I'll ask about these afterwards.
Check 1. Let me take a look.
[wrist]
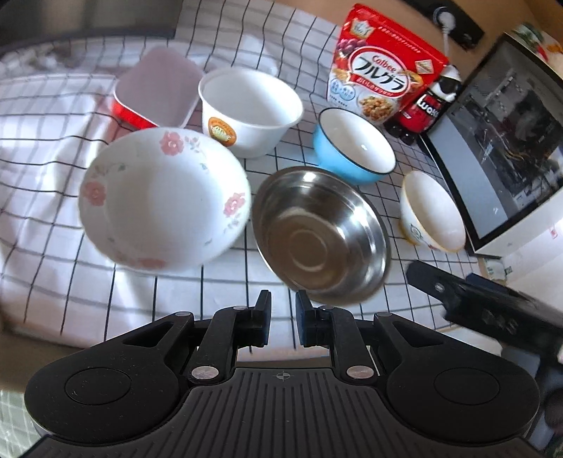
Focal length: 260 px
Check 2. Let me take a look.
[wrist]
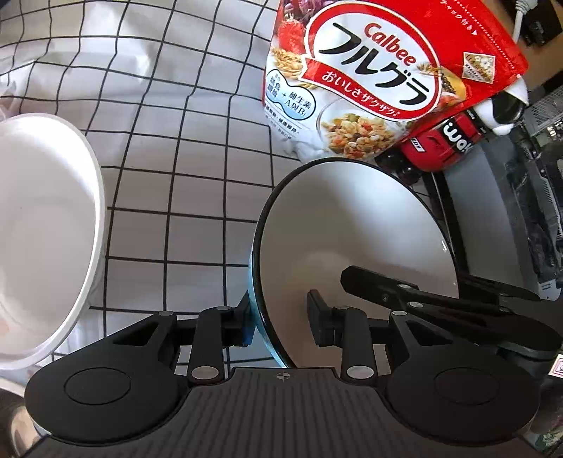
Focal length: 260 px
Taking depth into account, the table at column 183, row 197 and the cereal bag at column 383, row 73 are 8 inches apart.
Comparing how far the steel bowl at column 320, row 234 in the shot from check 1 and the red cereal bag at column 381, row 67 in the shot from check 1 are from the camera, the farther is the red cereal bag.
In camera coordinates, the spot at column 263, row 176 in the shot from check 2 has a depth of 10 inches.
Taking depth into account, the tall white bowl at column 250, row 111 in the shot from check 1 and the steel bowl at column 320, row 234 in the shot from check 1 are 9 inches apart.
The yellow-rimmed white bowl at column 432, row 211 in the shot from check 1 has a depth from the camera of 17 inches.
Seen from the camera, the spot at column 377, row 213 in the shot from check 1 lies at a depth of 12 inches.
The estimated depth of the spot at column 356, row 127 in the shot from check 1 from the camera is 16 inches.
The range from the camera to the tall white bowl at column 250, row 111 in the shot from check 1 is 15 inches.
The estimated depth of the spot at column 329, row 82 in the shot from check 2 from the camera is 8 inches.
